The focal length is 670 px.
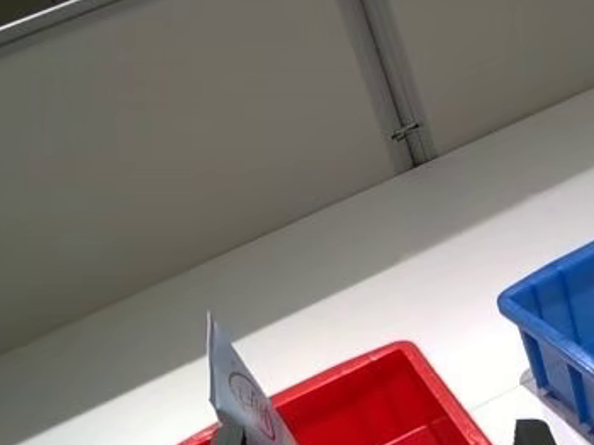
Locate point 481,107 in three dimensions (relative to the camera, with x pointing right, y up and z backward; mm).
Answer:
(253, 157, -904)

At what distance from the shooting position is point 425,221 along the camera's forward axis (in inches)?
29.16

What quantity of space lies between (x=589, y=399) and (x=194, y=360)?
401 millimetres

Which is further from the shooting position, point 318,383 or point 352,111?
point 352,111

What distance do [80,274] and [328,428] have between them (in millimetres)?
508

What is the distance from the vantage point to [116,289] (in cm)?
86.8

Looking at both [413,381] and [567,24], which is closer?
[413,381]

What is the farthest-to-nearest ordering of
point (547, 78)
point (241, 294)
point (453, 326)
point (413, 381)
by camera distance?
1. point (547, 78)
2. point (241, 294)
3. point (453, 326)
4. point (413, 381)

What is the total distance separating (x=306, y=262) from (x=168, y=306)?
0.170 m

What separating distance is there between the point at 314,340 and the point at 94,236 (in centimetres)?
36.7

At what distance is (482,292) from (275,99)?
1.271 feet

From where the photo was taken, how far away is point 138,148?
2.719 feet

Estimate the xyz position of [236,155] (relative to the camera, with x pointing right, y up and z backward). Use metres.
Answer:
(-0.075, 0.084, -0.859)

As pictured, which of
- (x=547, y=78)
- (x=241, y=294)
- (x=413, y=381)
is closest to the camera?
(x=413, y=381)

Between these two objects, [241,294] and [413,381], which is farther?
[241,294]

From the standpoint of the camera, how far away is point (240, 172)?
86.9cm

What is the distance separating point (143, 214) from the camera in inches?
33.97

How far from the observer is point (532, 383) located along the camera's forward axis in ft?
1.493

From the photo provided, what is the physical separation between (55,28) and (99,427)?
431mm

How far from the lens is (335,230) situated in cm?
80.6

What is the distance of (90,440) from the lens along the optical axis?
0.613 metres

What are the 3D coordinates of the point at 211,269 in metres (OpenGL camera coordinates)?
(-0.105, -0.059, -0.841)

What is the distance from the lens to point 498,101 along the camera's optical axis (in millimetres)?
904
